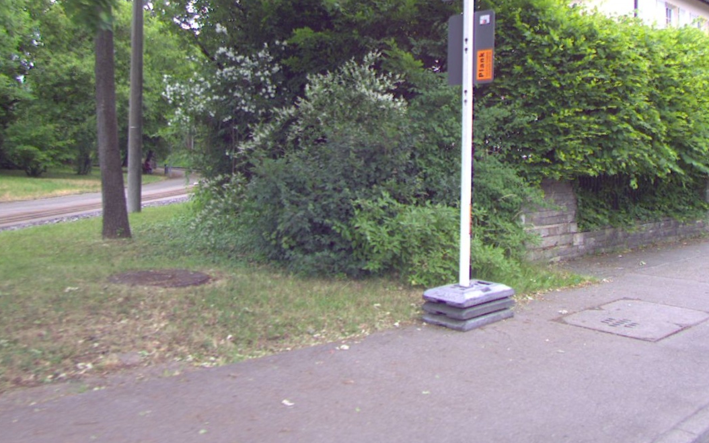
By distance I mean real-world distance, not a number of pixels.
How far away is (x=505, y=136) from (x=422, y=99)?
113 cm

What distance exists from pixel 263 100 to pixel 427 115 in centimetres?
350

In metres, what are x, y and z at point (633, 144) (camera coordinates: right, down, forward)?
(3.87, -1.05, 9.74)

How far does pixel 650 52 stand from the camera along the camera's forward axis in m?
9.77

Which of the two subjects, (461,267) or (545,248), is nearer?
(461,267)

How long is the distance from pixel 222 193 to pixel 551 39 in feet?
15.4

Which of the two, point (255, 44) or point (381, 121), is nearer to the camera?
point (381, 121)

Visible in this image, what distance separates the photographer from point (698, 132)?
1071cm

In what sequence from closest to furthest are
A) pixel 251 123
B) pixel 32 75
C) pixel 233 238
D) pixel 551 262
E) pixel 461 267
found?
pixel 461 267 → pixel 551 262 → pixel 233 238 → pixel 251 123 → pixel 32 75

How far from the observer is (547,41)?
8.61 meters

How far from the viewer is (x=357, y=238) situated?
753 centimetres

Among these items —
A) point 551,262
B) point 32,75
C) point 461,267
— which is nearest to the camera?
point 461,267

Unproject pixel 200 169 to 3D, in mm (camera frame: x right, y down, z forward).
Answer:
(-2845, -931, 12110)

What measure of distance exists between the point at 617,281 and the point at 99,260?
237 inches

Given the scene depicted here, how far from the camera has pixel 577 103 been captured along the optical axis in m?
8.62

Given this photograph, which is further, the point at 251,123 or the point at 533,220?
the point at 251,123

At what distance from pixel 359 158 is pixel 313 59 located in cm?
417

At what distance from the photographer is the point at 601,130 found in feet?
30.0

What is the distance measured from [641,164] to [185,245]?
653 centimetres

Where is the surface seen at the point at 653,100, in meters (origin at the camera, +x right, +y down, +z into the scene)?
(4.21, -1.67, 9.86)

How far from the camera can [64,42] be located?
32.7 meters

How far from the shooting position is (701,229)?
13516mm

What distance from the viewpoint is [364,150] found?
794 centimetres
